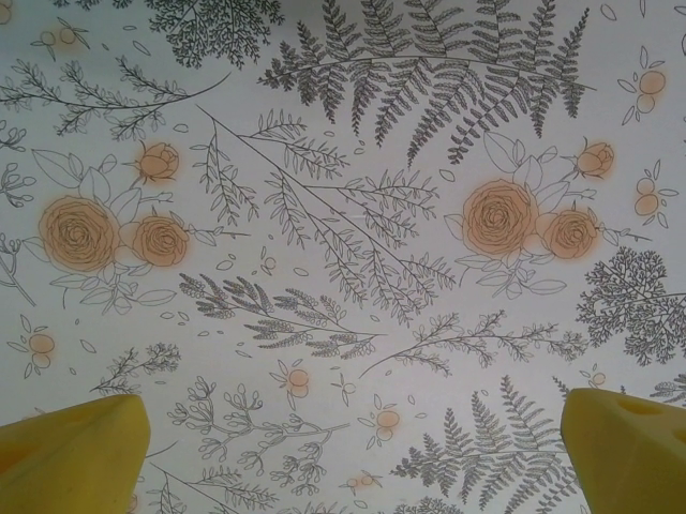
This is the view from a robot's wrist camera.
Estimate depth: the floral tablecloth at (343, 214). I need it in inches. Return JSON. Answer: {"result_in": 8.4}
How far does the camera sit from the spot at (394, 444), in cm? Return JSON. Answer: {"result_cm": 24.6}
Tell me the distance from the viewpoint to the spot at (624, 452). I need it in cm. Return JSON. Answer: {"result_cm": 7.4}
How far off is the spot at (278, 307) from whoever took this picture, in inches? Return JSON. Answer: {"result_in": 8.8}
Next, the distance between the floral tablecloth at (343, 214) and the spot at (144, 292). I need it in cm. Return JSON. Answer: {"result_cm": 11.3}
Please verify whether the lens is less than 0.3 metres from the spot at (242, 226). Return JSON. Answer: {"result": true}
